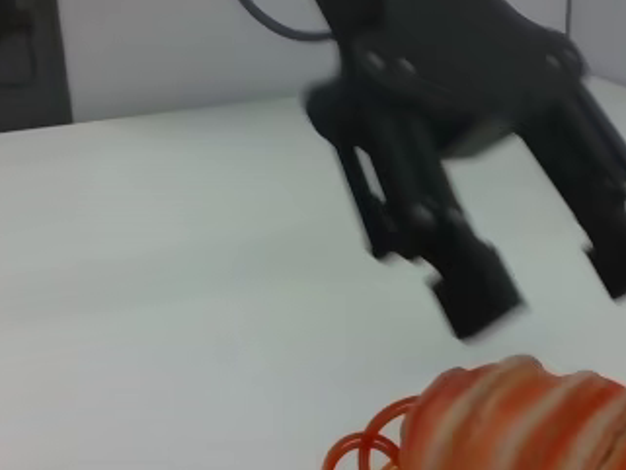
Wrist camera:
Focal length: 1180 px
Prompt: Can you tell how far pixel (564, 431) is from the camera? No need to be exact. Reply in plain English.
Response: Approximately 306 millimetres.

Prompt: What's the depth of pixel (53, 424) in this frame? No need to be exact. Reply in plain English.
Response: Roughly 458 millimetres from the viewpoint.

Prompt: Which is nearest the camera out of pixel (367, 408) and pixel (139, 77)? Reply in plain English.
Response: Pixel (367, 408) is closest.

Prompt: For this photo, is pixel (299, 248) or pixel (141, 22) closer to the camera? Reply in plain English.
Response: Pixel (299, 248), it seems.

